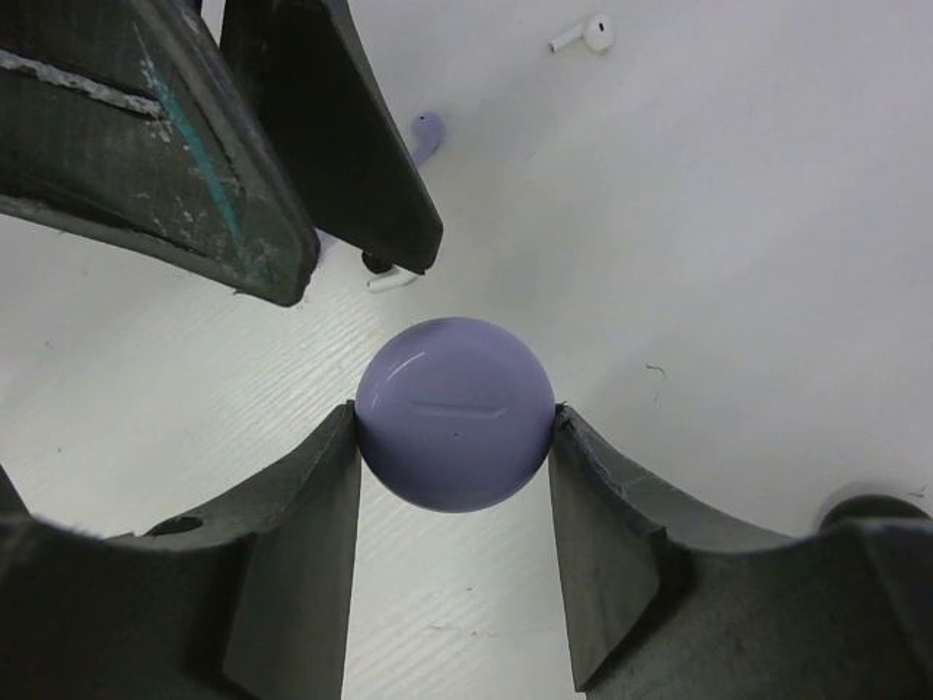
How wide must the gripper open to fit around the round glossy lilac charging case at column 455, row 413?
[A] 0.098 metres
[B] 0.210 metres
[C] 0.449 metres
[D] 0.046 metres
[D] 0.046 metres
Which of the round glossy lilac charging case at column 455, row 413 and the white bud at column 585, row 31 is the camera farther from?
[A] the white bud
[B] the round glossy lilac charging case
[A] the white bud
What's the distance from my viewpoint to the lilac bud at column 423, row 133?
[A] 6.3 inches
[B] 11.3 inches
[B] 11.3 inches
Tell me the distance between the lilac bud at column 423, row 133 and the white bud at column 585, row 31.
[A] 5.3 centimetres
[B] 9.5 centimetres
[B] 9.5 centimetres
